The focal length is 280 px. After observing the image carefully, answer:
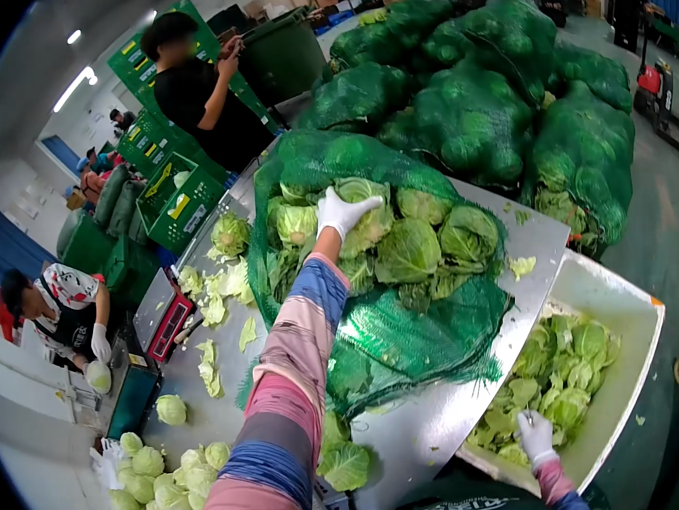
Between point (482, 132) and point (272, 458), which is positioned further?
point (482, 132)

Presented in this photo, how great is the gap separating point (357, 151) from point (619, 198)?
2.717 ft

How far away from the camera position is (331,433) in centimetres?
57.6

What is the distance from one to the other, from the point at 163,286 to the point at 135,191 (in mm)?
2233

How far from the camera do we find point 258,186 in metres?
0.901

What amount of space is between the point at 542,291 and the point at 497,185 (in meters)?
0.459

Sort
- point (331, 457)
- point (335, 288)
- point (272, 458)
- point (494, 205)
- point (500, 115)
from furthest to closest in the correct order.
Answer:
point (500, 115) > point (494, 205) > point (331, 457) > point (335, 288) > point (272, 458)

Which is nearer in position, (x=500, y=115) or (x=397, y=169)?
(x=397, y=169)

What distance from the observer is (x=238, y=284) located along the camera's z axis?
90.5 centimetres

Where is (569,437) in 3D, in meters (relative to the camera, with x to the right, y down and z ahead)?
(0.770, 0.645, 0.570)

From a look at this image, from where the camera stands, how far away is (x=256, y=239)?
75.0cm

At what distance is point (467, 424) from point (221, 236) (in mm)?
916

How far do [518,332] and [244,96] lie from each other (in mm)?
2918

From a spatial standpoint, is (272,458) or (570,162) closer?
(272,458)

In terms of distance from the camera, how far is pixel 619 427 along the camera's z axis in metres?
0.339

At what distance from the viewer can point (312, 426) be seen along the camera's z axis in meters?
0.246

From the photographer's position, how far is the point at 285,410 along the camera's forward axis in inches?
9.09

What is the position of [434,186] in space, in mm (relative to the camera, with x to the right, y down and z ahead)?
(219, -162, 620)

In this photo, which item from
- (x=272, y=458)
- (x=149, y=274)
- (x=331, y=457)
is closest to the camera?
(x=272, y=458)

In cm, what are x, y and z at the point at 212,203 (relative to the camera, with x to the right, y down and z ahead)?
(-62.5, -24.9, 126.0)

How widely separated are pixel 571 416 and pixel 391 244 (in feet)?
2.708

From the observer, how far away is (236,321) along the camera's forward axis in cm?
86.4

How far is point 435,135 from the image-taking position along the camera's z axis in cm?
84.1
